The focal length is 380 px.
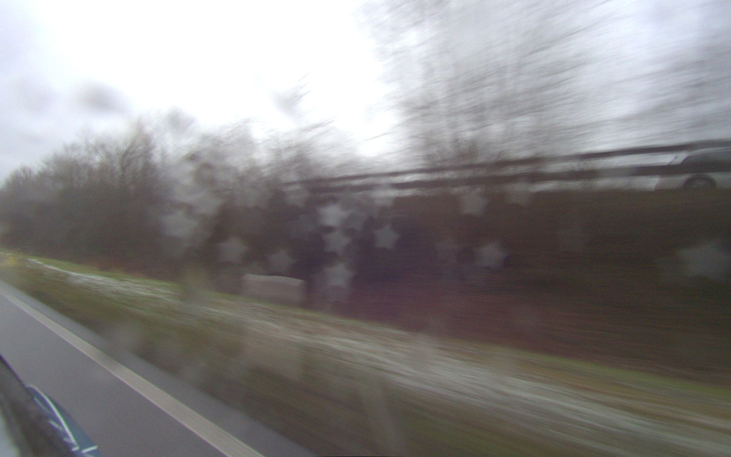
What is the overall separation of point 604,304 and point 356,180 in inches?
265

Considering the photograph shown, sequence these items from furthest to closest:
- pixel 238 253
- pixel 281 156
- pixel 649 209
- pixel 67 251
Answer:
pixel 67 251
pixel 281 156
pixel 238 253
pixel 649 209

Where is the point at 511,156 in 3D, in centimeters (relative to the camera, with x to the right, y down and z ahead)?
(328, -149, 826)

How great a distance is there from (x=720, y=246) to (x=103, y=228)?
31821mm

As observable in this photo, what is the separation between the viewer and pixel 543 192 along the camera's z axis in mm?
7464

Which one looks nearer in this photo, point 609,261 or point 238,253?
point 609,261

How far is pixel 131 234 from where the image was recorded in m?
23.9

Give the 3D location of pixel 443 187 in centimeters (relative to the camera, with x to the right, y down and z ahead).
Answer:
(200, -91, 912)

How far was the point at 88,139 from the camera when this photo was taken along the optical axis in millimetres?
28148

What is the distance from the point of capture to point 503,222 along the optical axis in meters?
8.38

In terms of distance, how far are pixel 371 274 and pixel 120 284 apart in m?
7.90

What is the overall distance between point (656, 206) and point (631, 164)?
0.82 meters

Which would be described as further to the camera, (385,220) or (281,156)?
(281,156)

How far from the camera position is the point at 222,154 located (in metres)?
16.4

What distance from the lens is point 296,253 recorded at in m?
11.9

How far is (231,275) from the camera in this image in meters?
14.6

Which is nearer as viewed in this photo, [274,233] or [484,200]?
[484,200]

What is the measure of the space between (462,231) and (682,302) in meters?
3.93

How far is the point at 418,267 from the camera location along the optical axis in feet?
32.8

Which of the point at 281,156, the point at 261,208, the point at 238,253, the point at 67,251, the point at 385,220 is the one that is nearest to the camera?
the point at 385,220

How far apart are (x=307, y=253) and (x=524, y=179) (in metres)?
6.27

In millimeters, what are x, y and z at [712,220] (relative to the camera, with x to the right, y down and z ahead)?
(6266, -122, 6757)

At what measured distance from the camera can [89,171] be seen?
98.7 ft
